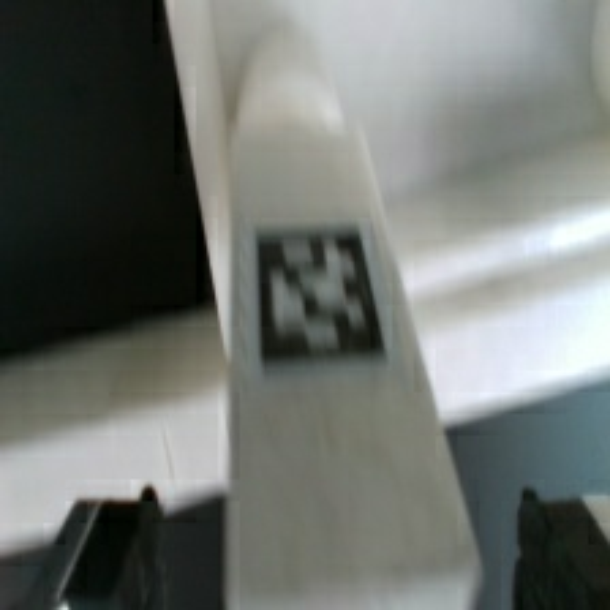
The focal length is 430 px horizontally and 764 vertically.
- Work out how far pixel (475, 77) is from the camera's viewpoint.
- About 5.4 in
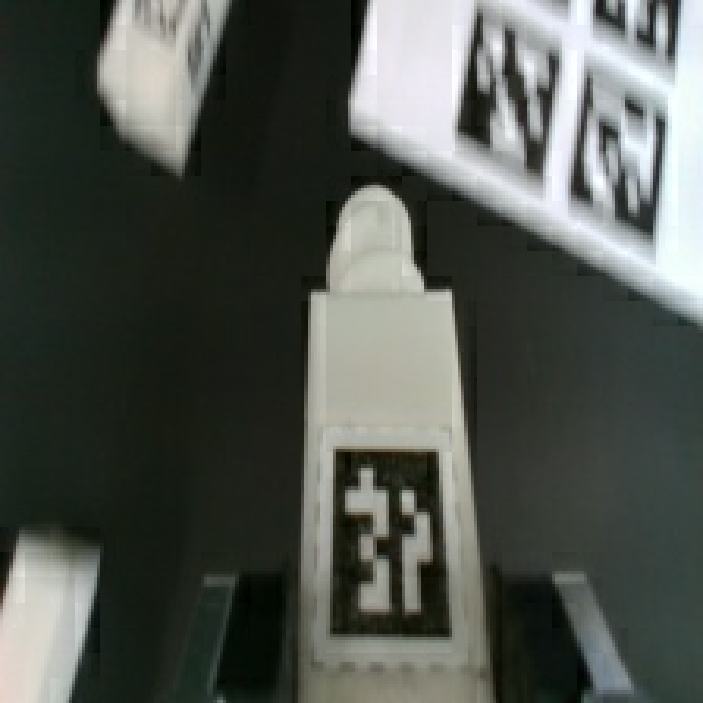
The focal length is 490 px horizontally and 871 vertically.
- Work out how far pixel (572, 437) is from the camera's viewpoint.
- About 9.6 in
